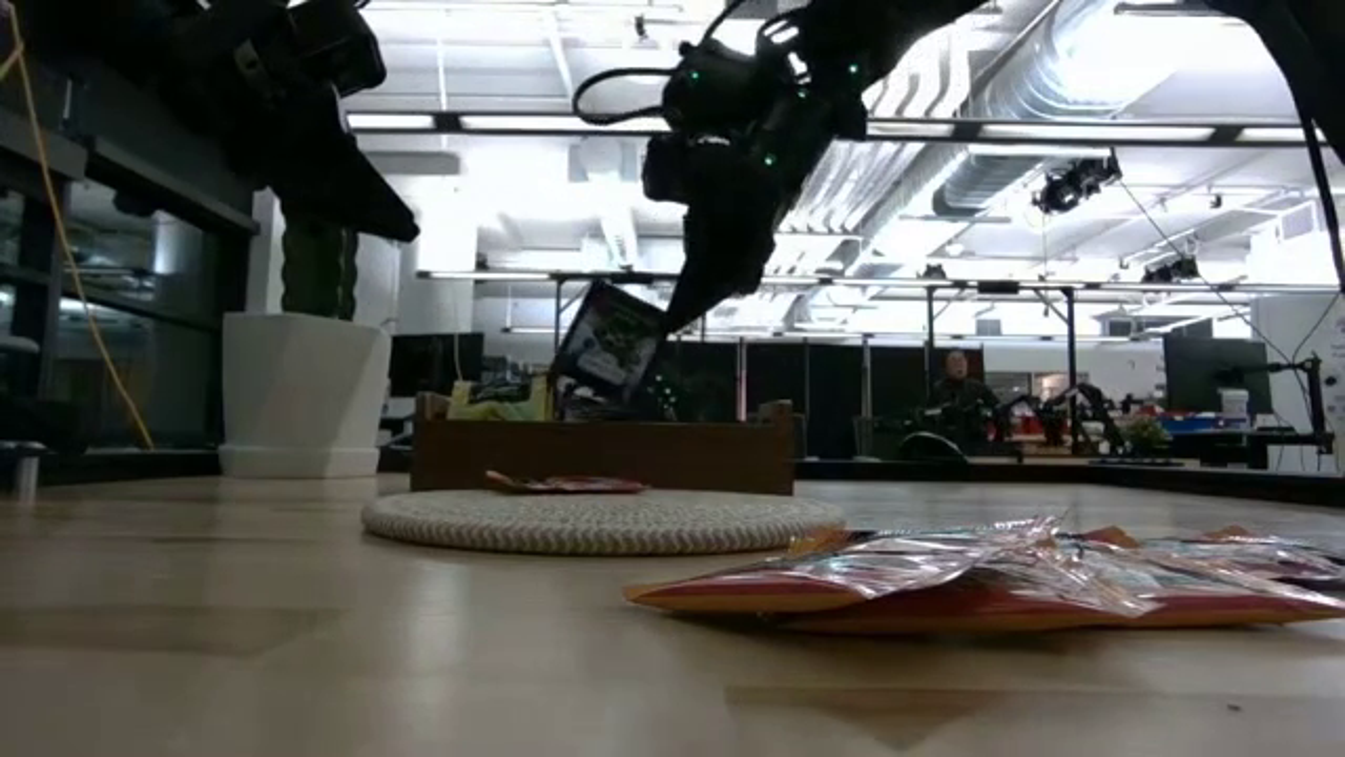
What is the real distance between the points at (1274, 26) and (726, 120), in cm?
34.7
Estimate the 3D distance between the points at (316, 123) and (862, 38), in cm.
35.8
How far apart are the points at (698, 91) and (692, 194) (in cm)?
8.1
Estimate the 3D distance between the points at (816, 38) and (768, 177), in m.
0.143
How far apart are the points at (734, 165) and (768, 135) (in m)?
0.093
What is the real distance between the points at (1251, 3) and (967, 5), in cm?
16.8
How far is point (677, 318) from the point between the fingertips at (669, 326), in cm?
1.0
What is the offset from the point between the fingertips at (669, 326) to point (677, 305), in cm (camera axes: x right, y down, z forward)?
0.6, -1.5, -0.6
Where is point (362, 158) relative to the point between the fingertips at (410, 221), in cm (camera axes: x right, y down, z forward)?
-1.8, -2.9, -2.0
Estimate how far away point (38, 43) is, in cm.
36.3
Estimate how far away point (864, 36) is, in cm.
48.0
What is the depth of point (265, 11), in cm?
30.5
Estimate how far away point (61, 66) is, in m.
0.377
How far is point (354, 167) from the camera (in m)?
0.368
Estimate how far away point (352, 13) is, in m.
0.386
